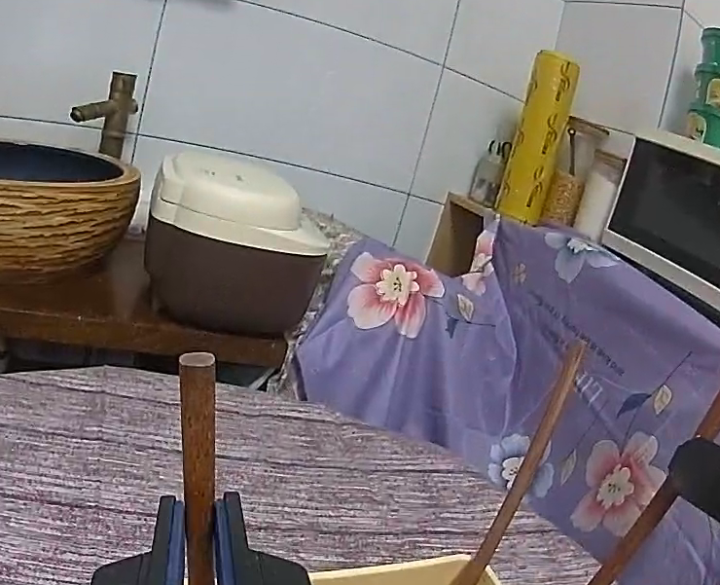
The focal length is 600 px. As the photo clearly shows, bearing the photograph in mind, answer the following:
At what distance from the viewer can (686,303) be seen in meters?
0.854

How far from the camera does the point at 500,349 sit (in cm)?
98.4

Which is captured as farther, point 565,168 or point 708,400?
point 565,168

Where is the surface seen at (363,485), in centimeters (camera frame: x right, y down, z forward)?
(0.7, 17.0, 51.7)

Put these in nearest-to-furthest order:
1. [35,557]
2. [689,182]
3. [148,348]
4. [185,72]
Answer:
[35,557]
[148,348]
[689,182]
[185,72]

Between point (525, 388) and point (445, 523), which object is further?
point (525, 388)

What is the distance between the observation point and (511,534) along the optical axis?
514 millimetres

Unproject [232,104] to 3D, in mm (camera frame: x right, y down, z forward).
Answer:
(-234, -371, 1112)

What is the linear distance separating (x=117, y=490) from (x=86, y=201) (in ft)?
1.379

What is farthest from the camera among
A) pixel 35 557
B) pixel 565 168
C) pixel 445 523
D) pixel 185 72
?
pixel 565 168

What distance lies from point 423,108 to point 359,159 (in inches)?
7.56

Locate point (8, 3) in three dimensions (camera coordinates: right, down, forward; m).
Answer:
(-0.591, -0.554, 0.857)

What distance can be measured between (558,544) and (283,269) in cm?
44.5

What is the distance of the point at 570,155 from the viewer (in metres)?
1.212

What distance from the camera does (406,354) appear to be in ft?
2.721

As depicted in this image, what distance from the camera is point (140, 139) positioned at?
1060 millimetres

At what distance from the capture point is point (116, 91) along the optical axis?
36.52 inches

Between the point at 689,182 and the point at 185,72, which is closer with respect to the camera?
the point at 689,182

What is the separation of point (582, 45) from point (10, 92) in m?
1.249

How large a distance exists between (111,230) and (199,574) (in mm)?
722

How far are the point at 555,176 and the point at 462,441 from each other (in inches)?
25.11

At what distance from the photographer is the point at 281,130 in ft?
3.855

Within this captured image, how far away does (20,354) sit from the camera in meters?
0.824
